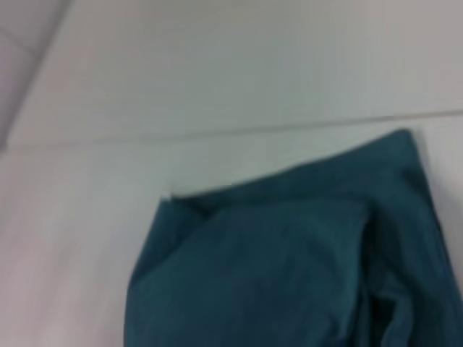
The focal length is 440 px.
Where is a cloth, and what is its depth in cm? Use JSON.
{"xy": [322, 253], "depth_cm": 35.1}
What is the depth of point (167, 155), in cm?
54.1
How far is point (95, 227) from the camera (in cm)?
55.4
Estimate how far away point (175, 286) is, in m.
0.38
